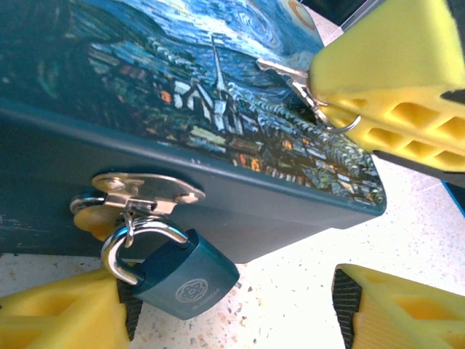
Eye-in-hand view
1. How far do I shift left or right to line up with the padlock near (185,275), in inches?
Something like 0.5 inches to the left.
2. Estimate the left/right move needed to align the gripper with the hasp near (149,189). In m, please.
It comes to 0.017 metres to the left.
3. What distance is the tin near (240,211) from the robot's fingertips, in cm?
That's about 3.2 centimetres.
